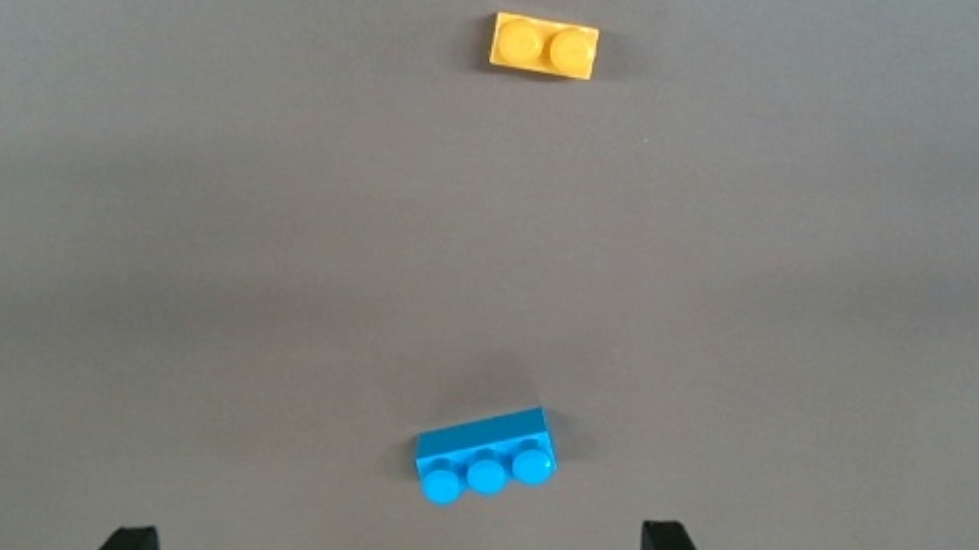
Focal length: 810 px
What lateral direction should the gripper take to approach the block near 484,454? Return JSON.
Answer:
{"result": "right"}
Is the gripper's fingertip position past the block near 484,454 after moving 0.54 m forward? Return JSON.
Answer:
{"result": true}
